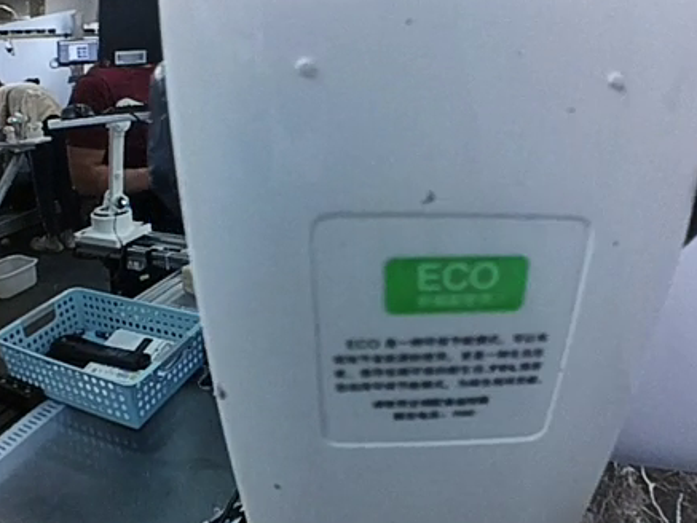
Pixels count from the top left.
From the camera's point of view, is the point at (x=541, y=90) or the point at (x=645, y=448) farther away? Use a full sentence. Depth comparison of the point at (x=645, y=448) and the point at (x=541, y=90): the farther is the point at (x=645, y=448).
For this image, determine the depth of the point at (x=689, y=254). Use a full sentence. From the viewpoint of this photo, the point at (x=689, y=254) is 59.0 centimetres away.
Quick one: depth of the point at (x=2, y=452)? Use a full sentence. In camera coordinates, the point at (x=2, y=452) has a depth of 59.7 centimetres.
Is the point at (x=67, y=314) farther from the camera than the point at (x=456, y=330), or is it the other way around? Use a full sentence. As for the point at (x=67, y=314) and the point at (x=456, y=330), the farther away is the point at (x=67, y=314).
